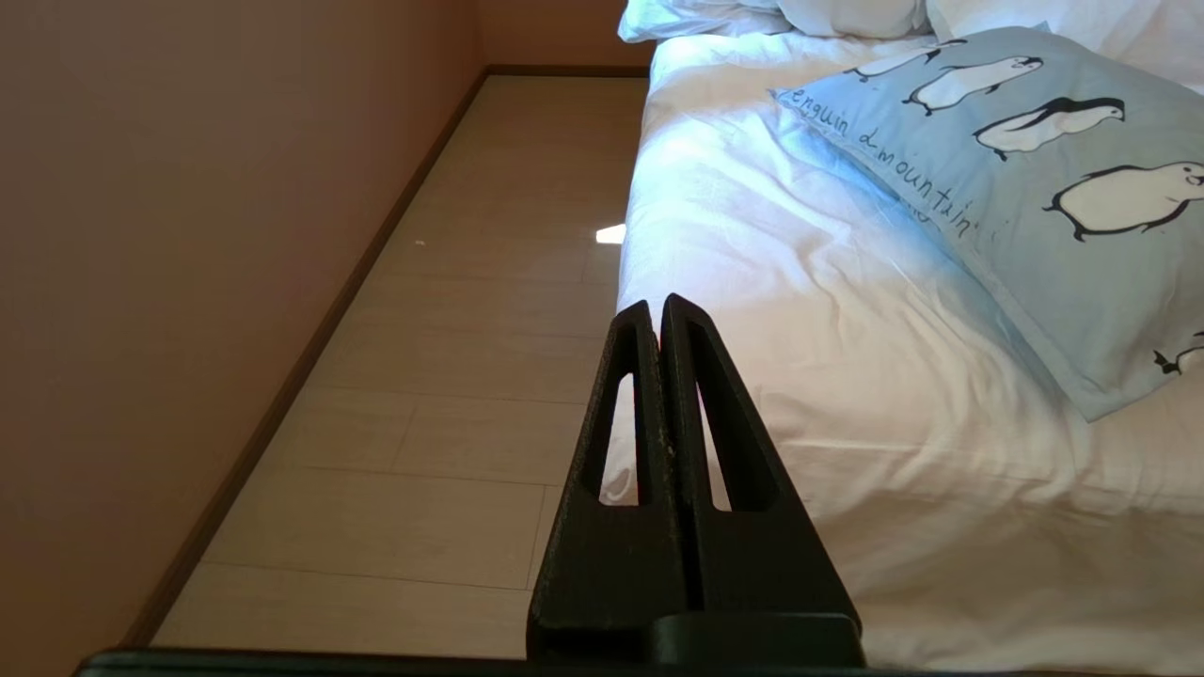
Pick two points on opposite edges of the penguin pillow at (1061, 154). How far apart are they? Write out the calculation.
Physical size: about 25.5 cm
Edges: (957, 257), (1146, 73)
Size in the image = sqrt((1146 - 957)^2 + (257 - 73)^2) = 264 px
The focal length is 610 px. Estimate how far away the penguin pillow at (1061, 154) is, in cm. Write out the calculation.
Distance from the camera = focal length * physical size / size in the image = 610 * 25.5 / 264 = 58.9 cm
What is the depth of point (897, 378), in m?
0.523
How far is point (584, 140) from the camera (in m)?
2.095
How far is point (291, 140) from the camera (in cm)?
124.8
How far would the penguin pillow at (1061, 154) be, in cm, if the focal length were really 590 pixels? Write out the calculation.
Distance from the camera = focal length * physical size / size in the image = 590 * 25.5 / 264 = 57.0 cm
